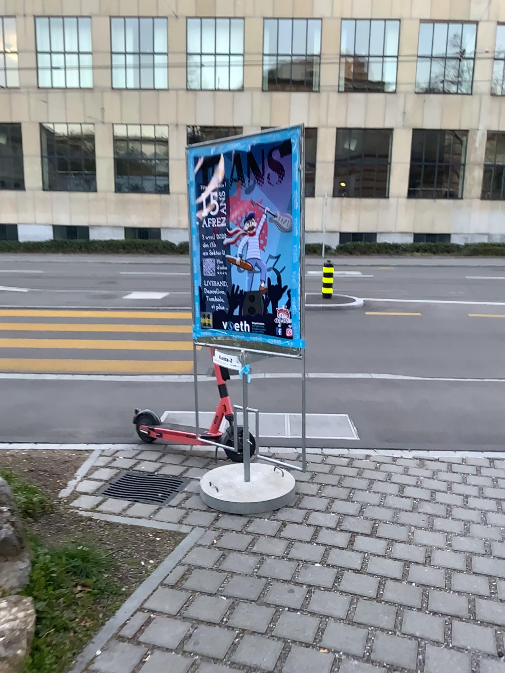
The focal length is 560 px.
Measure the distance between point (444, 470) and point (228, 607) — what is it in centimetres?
217

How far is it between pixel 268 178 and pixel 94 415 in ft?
8.29

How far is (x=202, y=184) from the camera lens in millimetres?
3570

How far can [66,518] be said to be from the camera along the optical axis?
10.5 ft

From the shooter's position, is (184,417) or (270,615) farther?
(184,417)

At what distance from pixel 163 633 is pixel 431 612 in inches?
44.8

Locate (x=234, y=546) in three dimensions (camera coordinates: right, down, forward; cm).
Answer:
(-9, 114, 292)

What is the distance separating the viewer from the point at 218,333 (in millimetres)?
3645

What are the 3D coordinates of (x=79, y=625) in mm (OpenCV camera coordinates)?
(-699, 1202, 2260)

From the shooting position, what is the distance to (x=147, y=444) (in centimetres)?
454

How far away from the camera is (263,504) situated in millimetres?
3340

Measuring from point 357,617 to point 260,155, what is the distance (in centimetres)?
243

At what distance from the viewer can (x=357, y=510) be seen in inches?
132

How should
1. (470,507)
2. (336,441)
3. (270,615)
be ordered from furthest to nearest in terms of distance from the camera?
1. (336,441)
2. (470,507)
3. (270,615)

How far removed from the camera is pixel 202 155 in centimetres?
355

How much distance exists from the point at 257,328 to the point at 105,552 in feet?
4.93

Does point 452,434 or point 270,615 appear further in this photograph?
point 452,434

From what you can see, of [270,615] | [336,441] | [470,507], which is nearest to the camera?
[270,615]

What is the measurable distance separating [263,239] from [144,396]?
6.48 ft

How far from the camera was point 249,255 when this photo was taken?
3393 millimetres

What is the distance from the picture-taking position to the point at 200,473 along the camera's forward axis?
153 inches

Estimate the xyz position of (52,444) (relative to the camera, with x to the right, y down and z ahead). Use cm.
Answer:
(-161, 93, 452)
